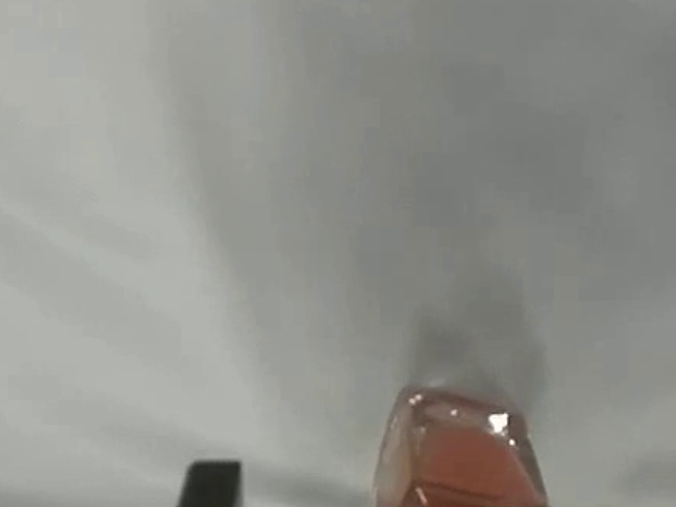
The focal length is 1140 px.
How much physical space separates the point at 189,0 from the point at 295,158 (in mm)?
35

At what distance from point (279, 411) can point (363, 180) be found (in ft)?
0.17

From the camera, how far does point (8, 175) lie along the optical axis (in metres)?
0.22

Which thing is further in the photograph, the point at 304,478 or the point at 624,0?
the point at 304,478

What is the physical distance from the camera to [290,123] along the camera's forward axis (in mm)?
220

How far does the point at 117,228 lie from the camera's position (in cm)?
22.7

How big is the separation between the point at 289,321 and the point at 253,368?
0.01 m

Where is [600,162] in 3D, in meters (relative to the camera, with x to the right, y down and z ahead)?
(0.050, -0.017, 0.221)

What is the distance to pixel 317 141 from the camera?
221 mm

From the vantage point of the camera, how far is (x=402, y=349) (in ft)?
0.76

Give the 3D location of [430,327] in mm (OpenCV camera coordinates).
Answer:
(19, 15, 231)

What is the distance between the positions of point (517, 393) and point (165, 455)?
76mm

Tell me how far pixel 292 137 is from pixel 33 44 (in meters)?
0.05

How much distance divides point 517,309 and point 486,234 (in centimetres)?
1.7

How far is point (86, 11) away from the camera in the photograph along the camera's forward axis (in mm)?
215

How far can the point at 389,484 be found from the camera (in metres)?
0.22

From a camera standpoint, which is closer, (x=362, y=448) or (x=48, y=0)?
(x=48, y=0)

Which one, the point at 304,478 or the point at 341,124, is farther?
the point at 304,478

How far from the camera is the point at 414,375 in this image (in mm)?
234

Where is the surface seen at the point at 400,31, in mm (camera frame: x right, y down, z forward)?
(12, -41, 215)

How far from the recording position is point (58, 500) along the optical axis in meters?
0.24
